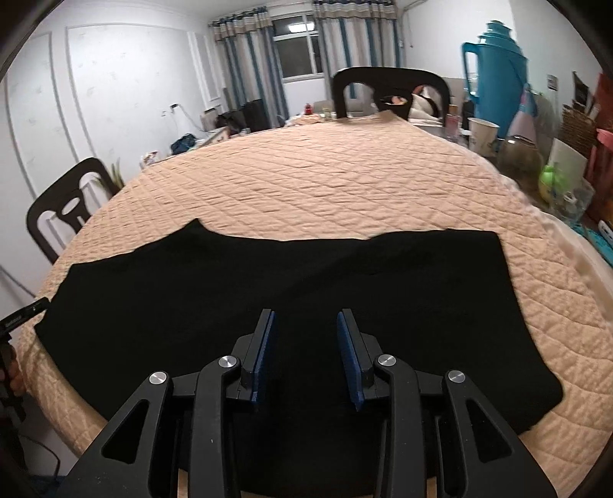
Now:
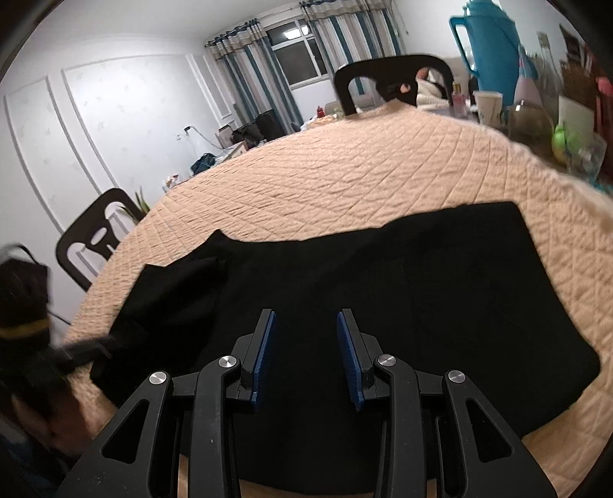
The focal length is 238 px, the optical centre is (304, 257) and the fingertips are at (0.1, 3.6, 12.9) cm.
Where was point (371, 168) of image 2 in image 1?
[357, 176]
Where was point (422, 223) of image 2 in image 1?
[408, 241]
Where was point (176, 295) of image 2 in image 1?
[146, 281]
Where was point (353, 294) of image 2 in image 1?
[329, 302]
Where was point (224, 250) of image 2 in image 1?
[201, 240]
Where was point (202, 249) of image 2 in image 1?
[178, 236]
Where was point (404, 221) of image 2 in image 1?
[391, 237]
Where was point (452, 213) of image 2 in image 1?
[437, 236]
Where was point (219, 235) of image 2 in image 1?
[197, 224]
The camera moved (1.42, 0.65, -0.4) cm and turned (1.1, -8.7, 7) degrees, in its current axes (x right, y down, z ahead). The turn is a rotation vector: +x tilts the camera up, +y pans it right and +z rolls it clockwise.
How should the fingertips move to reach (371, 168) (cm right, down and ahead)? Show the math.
Same point in image 1: (357, 176)
Lens distortion: too large to triangulate
Estimated depth ~ 31.0 cm
Right of the camera ~ 9.5 cm
Down from the camera ~ -12.7 cm
From the fingertips = (right, down, depth) - fingertips = (9.5, -12.7, 31.0) - (0.1, 3.6, 12.9) = (9.4, -16.3, 18.1) cm
Would the fingertips close on that exact spot? no
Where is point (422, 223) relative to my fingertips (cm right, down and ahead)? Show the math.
Same point in image 1: (408, 241)
Lens distortion: too large to triangulate
Estimated depth ~ 16.4 cm
Right of the camera ~ 9.0 cm
Down from the camera ~ -2.6 cm
From the fingertips = (right, down, depth) - fingertips = (9.0, -2.6, 16.4) - (0.1, 3.6, 12.9) = (8.9, -6.2, 3.5) cm
Would the fingertips close on that exact spot? no
